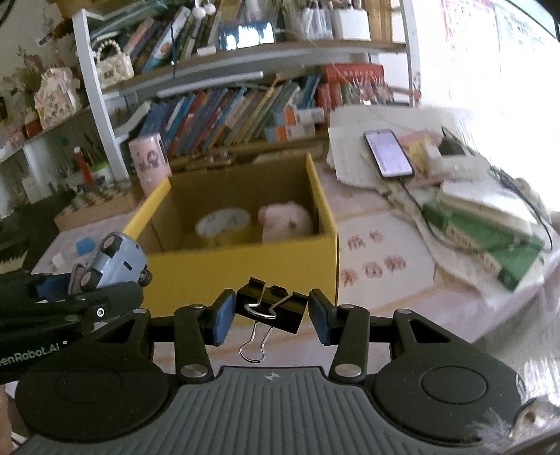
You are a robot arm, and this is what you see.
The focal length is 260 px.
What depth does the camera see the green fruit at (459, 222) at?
No green fruit in view
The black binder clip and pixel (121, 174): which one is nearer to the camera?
The black binder clip
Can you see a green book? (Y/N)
Y
